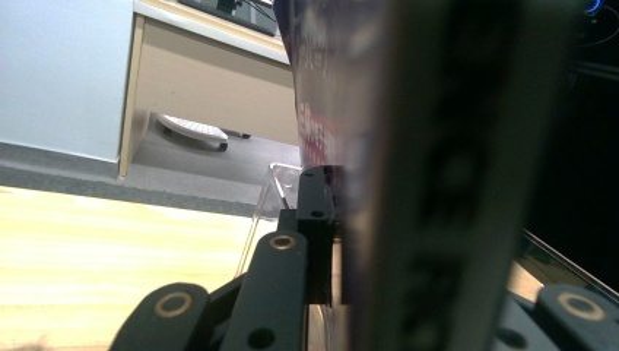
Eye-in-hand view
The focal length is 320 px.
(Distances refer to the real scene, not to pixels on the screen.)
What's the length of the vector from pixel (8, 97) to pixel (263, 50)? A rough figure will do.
approx. 93 centimeters
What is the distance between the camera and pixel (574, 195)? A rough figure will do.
approx. 117 centimeters
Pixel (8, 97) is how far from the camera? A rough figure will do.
approx. 113 centimeters
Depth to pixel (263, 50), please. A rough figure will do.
approx. 127 centimeters
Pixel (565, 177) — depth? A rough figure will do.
approx. 120 centimeters
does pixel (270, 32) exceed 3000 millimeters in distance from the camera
no
